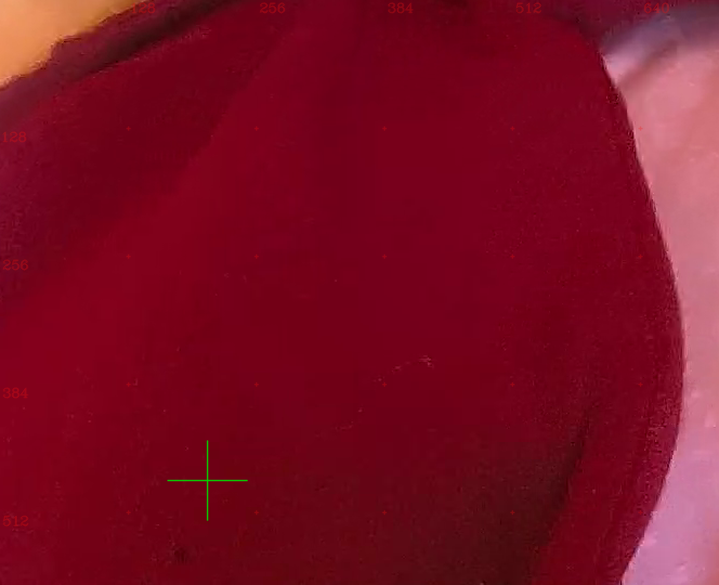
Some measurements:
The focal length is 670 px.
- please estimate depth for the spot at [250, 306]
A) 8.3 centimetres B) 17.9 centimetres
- B)
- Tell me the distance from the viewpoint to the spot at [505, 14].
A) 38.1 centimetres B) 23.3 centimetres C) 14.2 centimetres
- B)
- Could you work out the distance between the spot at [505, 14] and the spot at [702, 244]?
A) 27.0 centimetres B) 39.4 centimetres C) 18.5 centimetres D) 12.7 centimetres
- D)
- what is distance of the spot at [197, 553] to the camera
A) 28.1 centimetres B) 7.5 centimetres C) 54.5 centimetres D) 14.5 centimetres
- D)
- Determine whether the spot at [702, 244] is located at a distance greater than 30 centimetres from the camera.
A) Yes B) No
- B)
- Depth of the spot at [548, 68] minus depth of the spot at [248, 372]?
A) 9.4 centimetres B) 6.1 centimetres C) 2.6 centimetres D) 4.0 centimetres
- D)
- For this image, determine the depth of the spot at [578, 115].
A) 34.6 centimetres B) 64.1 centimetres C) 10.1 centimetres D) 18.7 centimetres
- D)
